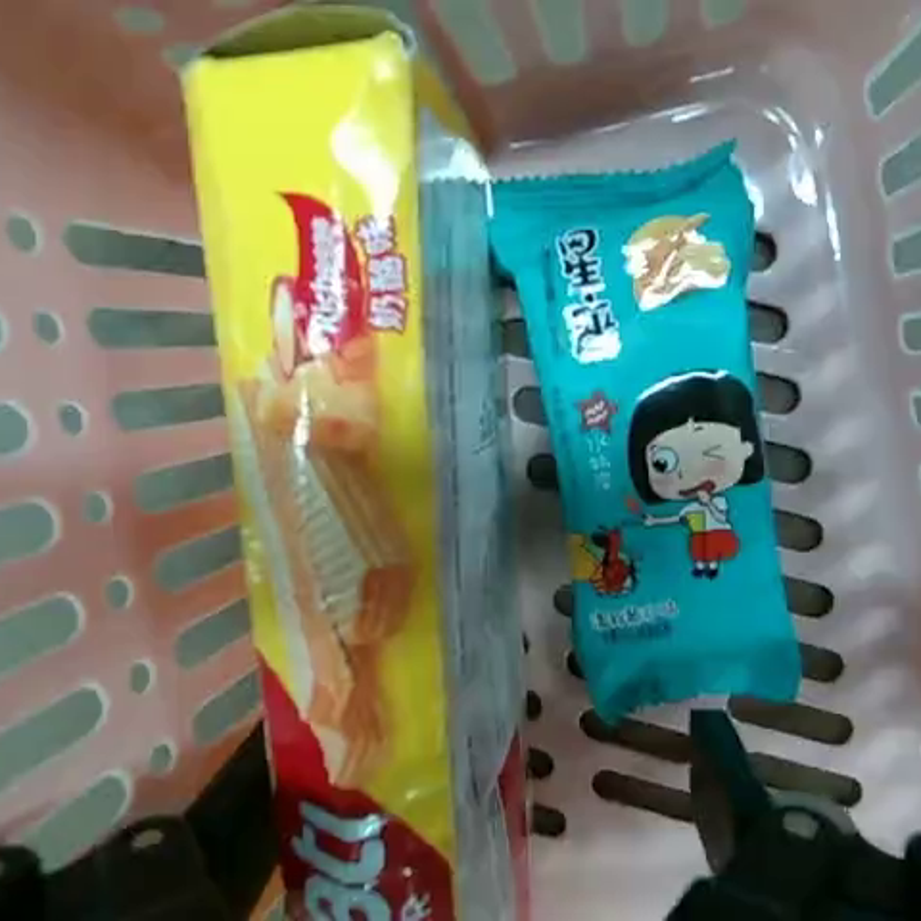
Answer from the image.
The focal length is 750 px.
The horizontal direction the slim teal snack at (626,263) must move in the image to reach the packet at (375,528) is left.
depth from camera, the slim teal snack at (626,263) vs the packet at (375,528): farther
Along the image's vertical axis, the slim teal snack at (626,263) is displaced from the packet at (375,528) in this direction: up.
